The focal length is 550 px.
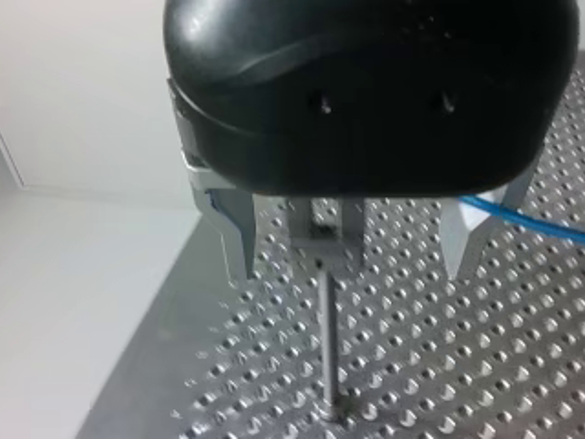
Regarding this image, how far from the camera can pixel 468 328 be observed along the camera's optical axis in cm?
34.0

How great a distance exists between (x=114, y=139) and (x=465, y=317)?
1.341 m

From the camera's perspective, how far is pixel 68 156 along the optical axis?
1604mm

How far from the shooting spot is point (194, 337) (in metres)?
0.348

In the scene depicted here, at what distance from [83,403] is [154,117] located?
70.3 cm

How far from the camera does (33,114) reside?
153.9 centimetres

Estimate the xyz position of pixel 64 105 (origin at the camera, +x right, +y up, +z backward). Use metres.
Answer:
(-0.597, 0.300, -1.488)

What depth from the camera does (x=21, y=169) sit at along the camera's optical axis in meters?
1.690

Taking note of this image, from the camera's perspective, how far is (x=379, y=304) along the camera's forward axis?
36.2 centimetres

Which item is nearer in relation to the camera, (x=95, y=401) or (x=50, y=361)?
(x=95, y=401)

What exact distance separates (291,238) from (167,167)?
1359 millimetres

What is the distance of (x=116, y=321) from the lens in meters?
1.305

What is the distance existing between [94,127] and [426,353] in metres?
1.370

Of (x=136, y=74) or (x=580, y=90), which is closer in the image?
(x=580, y=90)

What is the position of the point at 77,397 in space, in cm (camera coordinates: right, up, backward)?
(-44.4, -36.9, -115.8)

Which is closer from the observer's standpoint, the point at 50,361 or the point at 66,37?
the point at 50,361

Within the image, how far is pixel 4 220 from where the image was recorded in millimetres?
1636
